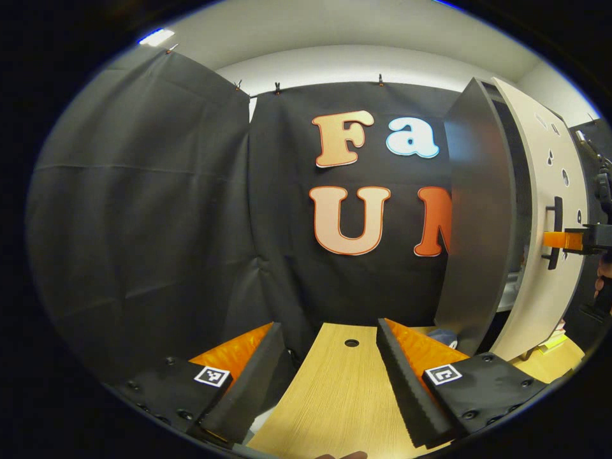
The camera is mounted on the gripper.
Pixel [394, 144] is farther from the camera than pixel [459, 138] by 324 millimeters.
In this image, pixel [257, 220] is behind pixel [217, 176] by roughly 155 millimeters.
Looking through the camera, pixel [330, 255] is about 856 millimeters away.
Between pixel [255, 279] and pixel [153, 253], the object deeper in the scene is pixel [255, 279].
